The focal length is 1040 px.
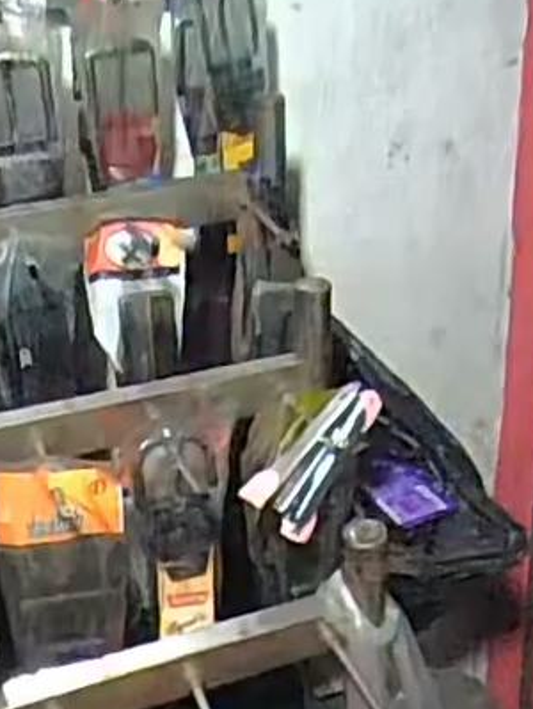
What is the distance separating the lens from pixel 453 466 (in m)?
0.767

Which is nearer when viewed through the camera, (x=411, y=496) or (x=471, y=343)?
(x=411, y=496)

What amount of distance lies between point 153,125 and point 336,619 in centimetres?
35.8

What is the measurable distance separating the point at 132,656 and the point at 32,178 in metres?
0.318

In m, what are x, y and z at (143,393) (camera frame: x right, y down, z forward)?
(-0.073, 0.023, 0.604)

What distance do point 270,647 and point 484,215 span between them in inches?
19.86

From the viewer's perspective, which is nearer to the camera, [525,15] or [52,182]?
[52,182]

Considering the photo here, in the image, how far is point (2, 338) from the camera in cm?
64.6

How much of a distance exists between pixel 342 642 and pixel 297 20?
0.475 m

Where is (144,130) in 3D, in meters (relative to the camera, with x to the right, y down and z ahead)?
(-0.084, -0.152, 0.710)

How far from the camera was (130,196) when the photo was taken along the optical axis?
0.671 m

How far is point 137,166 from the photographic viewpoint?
28.22 inches

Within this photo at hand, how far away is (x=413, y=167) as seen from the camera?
2.884 feet

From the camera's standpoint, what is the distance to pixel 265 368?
62.4 cm

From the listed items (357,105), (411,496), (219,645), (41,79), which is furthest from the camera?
(357,105)

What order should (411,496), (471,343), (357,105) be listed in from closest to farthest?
(411,496) → (357,105) → (471,343)

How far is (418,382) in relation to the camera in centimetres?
95.1

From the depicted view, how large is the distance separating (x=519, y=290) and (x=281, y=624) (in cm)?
50.8

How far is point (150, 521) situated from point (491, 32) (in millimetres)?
503

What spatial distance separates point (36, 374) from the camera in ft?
2.184

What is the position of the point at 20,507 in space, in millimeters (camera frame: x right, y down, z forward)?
(-129, 80, 533)

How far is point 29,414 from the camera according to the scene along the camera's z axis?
580mm
